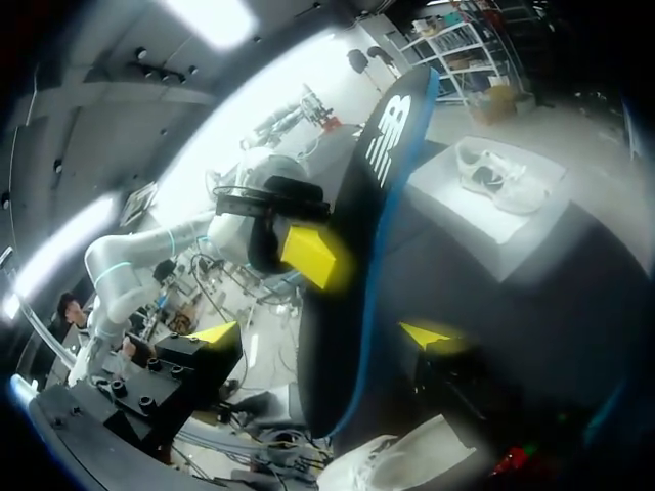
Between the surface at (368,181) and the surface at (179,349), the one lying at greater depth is the surface at (368,181).
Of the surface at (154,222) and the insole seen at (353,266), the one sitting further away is the surface at (154,222).
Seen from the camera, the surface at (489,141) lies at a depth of 0.40 metres.
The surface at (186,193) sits 4.09 metres from the camera.
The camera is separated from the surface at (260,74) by 3.15 metres.
